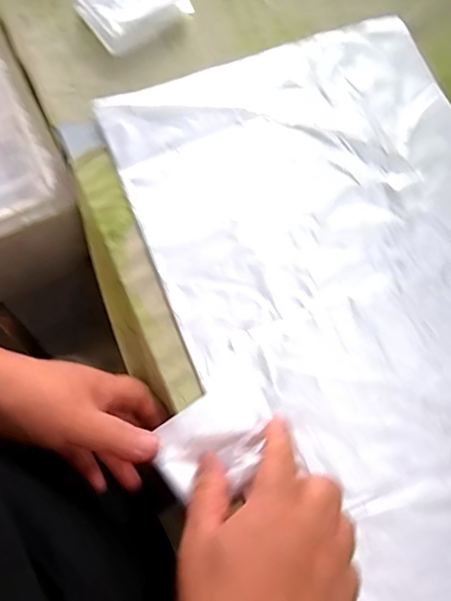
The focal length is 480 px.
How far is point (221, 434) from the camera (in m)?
0.344
